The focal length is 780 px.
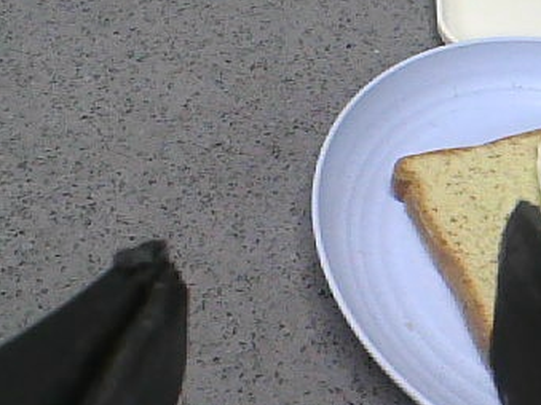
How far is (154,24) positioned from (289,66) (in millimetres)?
82

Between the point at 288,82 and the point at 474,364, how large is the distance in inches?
7.08

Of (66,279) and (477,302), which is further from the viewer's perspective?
(66,279)

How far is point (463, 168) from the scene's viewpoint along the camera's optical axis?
0.342 meters

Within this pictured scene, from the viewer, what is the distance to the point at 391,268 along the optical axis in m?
0.331

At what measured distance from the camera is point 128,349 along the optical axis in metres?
0.094

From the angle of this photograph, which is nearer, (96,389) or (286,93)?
(96,389)

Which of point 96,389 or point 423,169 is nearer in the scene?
point 96,389

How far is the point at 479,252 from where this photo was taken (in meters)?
0.314

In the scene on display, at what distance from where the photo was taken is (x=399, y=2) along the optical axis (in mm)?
456

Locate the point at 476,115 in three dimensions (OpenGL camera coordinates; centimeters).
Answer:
(10.4, 4.4, -38.7)

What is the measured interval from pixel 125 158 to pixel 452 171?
0.153 metres

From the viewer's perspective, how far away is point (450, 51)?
0.382m

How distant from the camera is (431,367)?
30.2 cm

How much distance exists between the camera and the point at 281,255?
0.343 metres

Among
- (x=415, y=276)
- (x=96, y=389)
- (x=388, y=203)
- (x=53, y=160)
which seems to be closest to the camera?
(x=96, y=389)

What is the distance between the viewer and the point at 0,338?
322 millimetres

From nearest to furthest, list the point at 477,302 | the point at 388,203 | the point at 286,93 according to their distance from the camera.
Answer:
the point at 477,302
the point at 388,203
the point at 286,93

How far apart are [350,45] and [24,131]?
6.86 inches

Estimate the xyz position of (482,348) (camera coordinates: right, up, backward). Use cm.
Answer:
(8.2, -5.6, -30.3)

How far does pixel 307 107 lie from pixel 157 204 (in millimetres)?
93

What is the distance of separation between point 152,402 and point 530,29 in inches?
15.50

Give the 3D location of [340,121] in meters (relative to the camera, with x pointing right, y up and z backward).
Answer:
(0.031, 0.036, -0.349)
